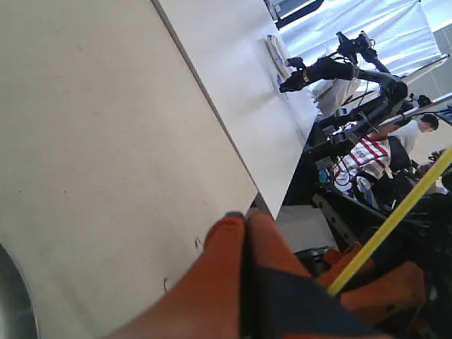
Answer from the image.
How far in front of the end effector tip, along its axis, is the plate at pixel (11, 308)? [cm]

14.9

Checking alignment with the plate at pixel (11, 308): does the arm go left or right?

left

